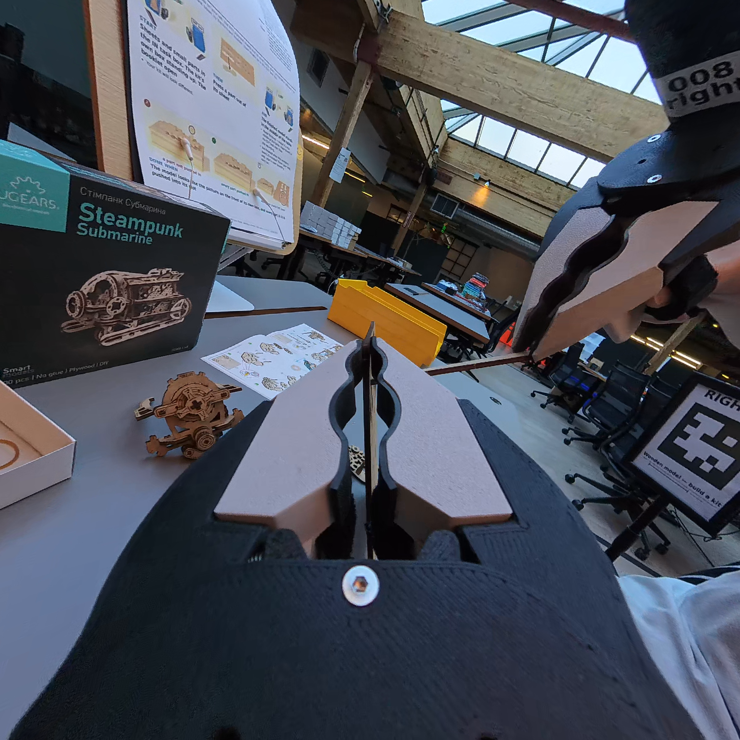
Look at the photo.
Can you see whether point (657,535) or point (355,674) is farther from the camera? Point (657,535) is further.
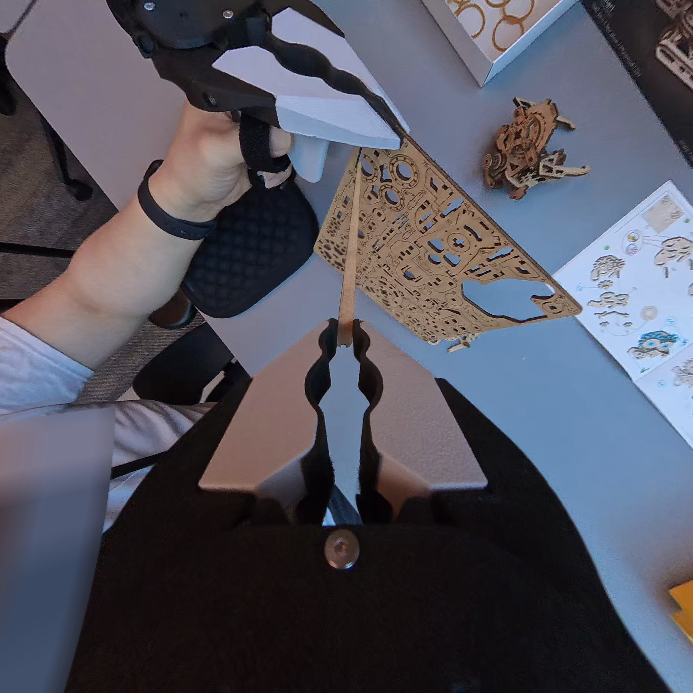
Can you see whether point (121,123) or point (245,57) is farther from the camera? Point (121,123) is further.
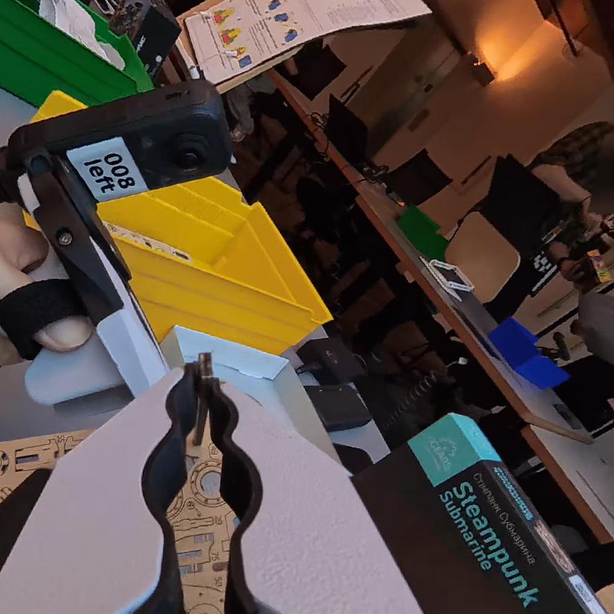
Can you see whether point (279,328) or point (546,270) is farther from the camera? Point (546,270) is further.
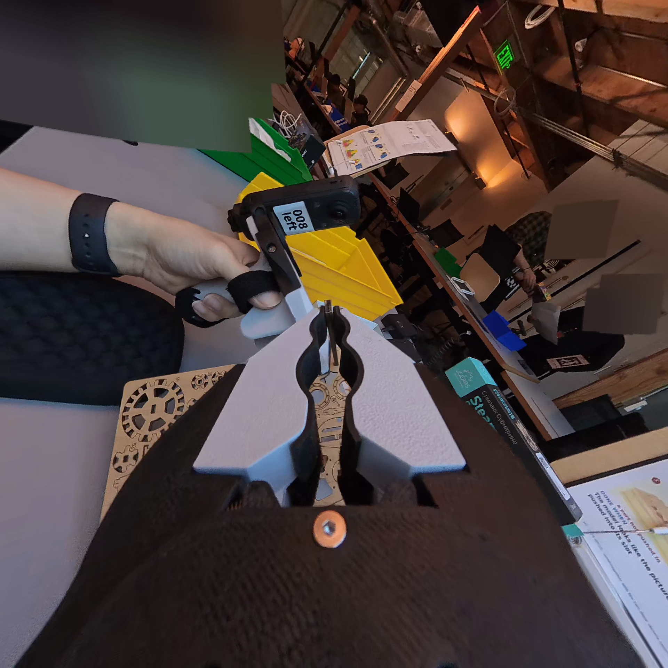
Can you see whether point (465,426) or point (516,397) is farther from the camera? Point (516,397) is further.
